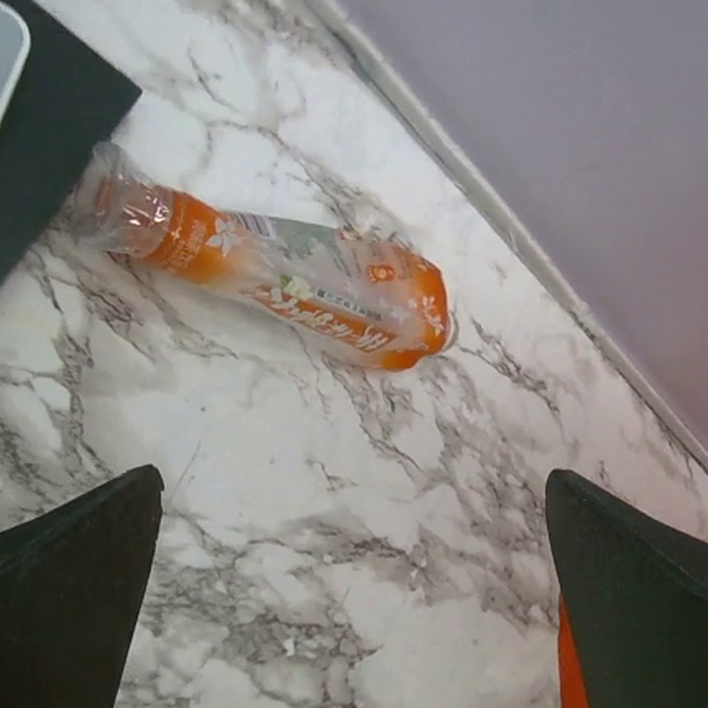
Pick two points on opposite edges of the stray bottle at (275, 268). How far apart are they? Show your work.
True span ≈ 19.2 cm
Opposite edges: (73, 197), (453, 331)
Span in the image = √((453 - 73)² + (331 - 197)²) = 403 px
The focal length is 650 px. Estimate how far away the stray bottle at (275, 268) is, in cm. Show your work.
Depth = focal length · true span / span in the image = 650 · 19.2 / 403 = 31.0 cm
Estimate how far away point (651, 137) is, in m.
0.387
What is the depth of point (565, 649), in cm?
43.8
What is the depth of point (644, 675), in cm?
9.5
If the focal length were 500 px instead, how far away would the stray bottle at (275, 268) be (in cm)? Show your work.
Depth = focal length · true span / span in the image = 500 · 19.2 / 403 = 23.8 cm
